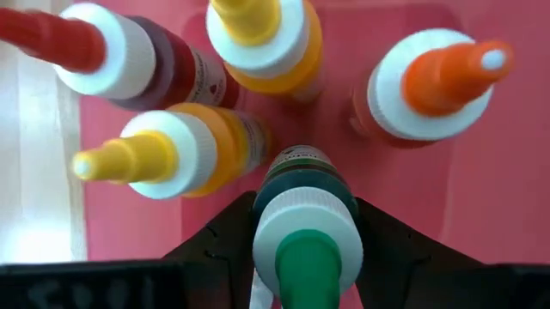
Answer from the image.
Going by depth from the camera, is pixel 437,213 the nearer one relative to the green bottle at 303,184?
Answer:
nope
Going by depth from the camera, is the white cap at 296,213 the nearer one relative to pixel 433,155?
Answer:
yep
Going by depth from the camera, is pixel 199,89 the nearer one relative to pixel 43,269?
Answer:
nope
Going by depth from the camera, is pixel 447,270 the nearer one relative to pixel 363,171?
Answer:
yep
